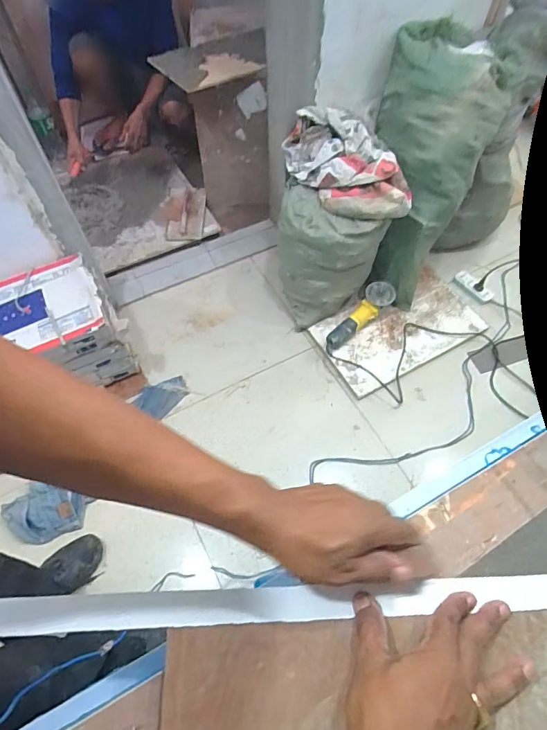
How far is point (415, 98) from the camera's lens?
1178mm

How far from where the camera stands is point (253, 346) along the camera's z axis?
1.501 m

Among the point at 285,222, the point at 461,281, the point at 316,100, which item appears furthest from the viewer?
the point at 461,281

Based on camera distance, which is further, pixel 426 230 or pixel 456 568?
pixel 426 230

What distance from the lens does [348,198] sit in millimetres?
1221

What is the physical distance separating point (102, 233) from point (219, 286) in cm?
53.8

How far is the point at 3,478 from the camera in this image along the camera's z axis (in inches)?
53.20

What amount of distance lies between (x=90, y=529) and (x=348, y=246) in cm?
108.8

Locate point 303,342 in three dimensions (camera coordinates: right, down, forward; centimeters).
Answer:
(10.4, -7.8, 147.3)

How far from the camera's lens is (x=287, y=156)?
1308mm

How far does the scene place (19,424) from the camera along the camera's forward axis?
0.896ft

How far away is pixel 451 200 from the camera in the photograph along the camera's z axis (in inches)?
49.02

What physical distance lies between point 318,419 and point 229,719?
1.053m

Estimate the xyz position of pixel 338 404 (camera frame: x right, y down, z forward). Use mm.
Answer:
(208, 128, 1365)

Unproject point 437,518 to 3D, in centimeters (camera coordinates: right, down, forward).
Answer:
(16.4, 15.4, 42.7)

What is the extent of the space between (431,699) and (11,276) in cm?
146.1

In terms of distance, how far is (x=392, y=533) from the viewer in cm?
35.2

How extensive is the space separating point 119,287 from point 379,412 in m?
1.038

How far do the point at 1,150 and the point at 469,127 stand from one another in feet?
3.943

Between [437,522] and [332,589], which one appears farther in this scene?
[437,522]

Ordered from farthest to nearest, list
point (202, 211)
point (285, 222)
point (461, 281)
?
point (202, 211), point (461, 281), point (285, 222)

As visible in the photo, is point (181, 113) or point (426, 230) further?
point (181, 113)

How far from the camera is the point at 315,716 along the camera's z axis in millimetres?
336
